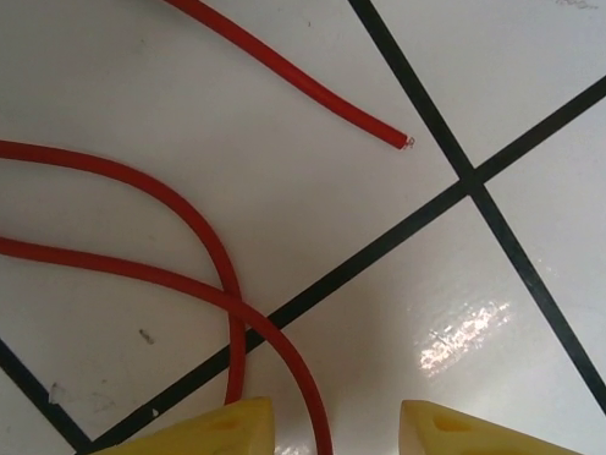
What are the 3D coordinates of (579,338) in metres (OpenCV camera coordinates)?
(0.065, 0.026, 0.108)

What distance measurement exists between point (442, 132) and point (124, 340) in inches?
3.12

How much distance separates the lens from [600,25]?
10.1cm

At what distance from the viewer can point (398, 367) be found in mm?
106

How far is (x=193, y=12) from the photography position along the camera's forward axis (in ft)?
0.310

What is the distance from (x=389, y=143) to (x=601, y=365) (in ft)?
0.242

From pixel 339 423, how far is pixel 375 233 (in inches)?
1.71

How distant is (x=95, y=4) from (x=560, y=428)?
5.35 inches

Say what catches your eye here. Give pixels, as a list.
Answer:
- red cable (237, 306)

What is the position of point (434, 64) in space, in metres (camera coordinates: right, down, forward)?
(0.027, -0.034, 0.100)

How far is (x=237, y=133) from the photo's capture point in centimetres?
9.8

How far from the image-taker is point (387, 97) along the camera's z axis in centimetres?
10.0

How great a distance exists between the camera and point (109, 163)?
0.096 metres

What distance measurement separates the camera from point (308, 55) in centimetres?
9.8

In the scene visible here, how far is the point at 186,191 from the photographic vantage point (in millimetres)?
99
